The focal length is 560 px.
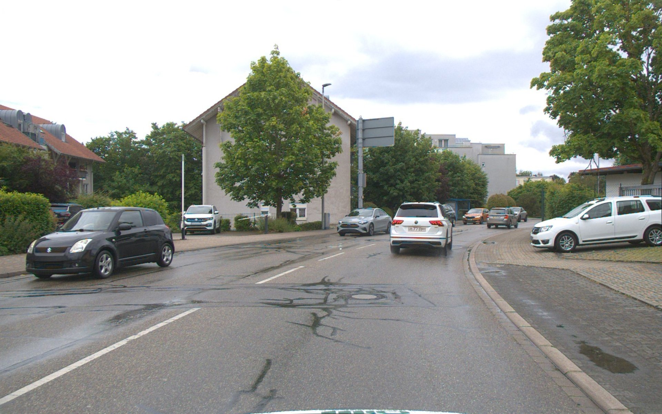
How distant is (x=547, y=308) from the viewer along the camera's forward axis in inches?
335

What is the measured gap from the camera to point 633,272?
38.1ft

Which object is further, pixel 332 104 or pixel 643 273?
pixel 332 104

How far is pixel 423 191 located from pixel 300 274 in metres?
39.4

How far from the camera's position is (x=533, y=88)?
23.0 m

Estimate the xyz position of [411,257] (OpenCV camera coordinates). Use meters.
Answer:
(2.27, 1.55, 16.88)

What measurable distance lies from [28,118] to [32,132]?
66.7 inches

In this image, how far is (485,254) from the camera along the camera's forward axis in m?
17.9

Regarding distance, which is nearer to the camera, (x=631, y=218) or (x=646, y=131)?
(x=631, y=218)

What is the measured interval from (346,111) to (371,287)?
35.0 m

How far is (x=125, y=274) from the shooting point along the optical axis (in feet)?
40.5

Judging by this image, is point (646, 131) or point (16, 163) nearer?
point (646, 131)

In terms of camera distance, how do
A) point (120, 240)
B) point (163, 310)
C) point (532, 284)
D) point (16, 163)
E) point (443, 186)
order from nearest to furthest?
1. point (163, 310)
2. point (532, 284)
3. point (120, 240)
4. point (16, 163)
5. point (443, 186)

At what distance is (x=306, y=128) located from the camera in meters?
31.2

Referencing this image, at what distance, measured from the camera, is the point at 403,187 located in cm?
4940

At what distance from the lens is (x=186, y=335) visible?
6.35 metres

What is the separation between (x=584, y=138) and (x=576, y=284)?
12.7 metres

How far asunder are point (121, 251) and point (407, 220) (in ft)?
27.7

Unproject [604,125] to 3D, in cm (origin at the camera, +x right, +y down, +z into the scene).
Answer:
(1093, -303, 2271)

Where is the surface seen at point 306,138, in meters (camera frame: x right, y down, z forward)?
(-1.70, -3.52, 31.61)

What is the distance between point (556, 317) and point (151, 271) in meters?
8.91

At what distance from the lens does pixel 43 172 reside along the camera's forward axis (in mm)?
33995

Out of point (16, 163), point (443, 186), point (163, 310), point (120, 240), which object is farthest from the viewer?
point (443, 186)
